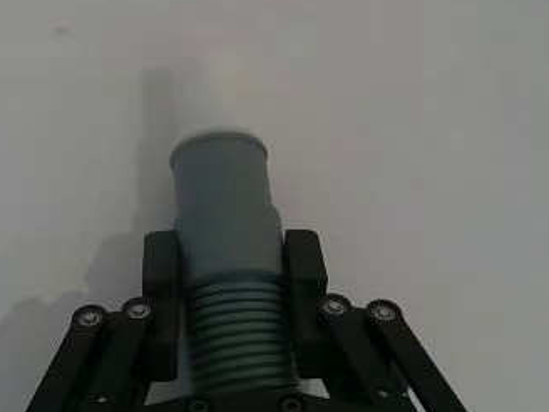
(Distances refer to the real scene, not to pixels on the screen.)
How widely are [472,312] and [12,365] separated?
122 millimetres

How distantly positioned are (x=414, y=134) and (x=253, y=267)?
0.08 m

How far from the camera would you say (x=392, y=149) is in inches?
7.94

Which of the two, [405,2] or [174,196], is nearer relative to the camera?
[174,196]

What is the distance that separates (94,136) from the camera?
173mm

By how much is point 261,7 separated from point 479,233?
0.309ft

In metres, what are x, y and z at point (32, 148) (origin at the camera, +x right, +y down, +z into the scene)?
(-0.063, -0.015, 0.167)

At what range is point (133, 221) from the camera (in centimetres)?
16.9

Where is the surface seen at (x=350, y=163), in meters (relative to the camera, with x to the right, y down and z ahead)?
(0.022, -0.013, 0.195)

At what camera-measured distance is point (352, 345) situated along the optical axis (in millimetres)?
138

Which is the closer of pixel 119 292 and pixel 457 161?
pixel 119 292

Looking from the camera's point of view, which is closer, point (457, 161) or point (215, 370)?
point (215, 370)

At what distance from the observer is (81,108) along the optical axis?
0.17 metres

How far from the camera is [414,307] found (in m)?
0.18

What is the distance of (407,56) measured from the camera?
21.6 centimetres

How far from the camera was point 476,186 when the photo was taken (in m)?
0.21

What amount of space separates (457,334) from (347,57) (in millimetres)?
89

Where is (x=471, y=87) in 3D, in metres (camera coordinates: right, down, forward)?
(0.063, -0.039, 0.220)

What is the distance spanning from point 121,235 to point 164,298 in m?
0.03

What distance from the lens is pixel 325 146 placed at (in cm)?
19.3

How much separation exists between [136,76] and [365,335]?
9.6cm
